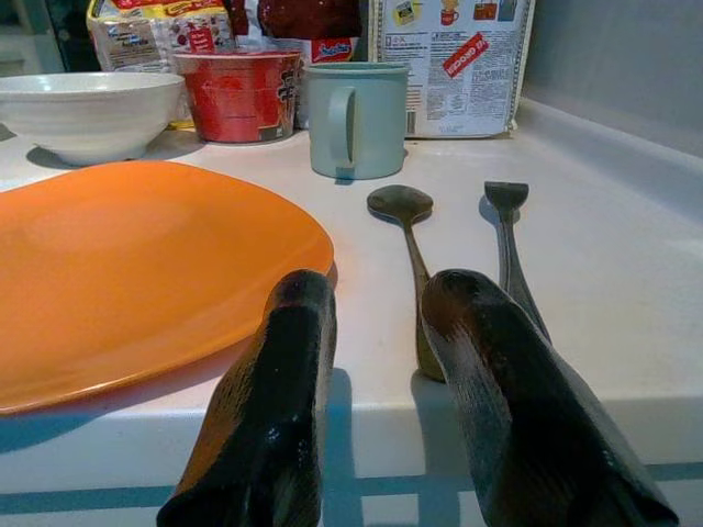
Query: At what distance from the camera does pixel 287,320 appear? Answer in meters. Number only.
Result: 0.078
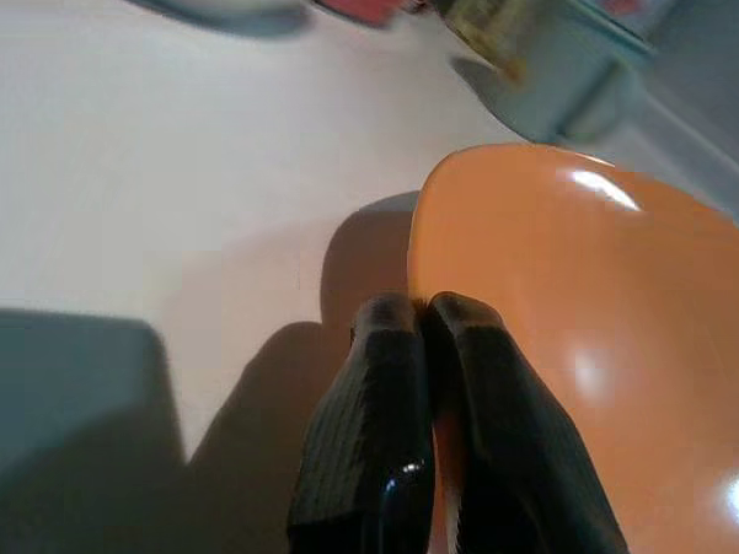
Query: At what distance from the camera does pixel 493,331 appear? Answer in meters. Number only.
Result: 0.077
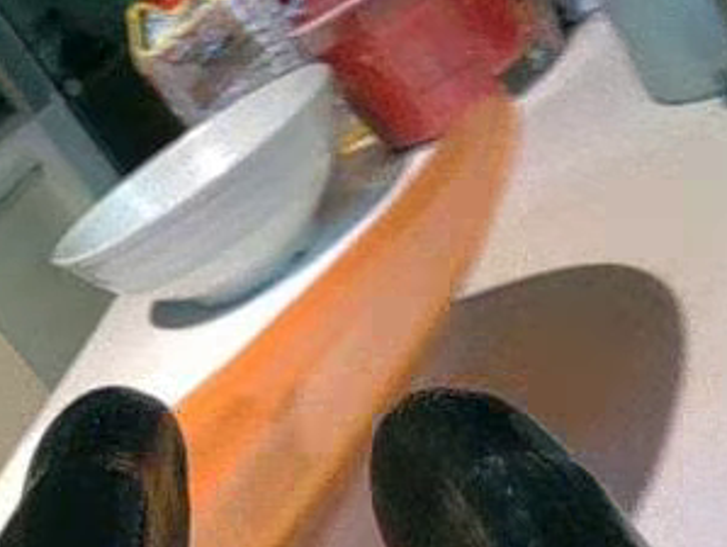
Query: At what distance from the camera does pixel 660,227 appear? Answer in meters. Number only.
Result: 0.307
